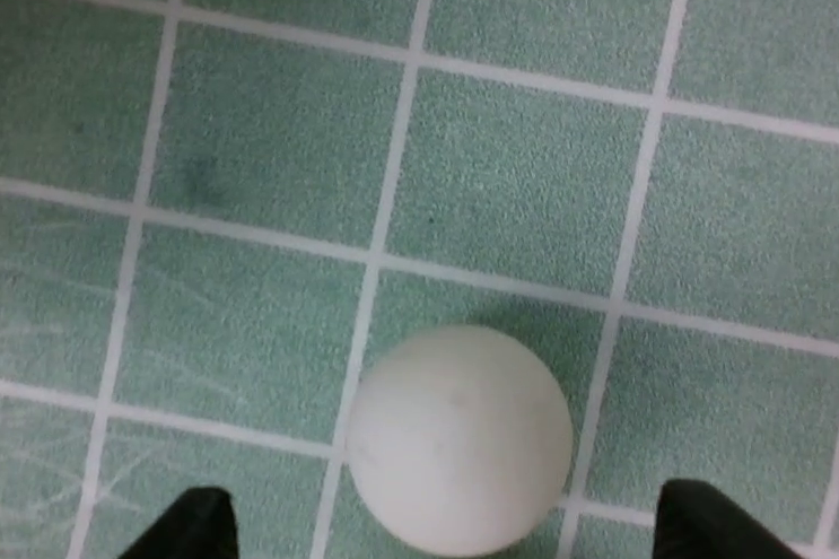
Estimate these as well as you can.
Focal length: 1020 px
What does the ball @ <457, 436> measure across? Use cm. About 3.8 centimeters across.
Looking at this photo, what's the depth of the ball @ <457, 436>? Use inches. I'd estimate 6.6 inches.
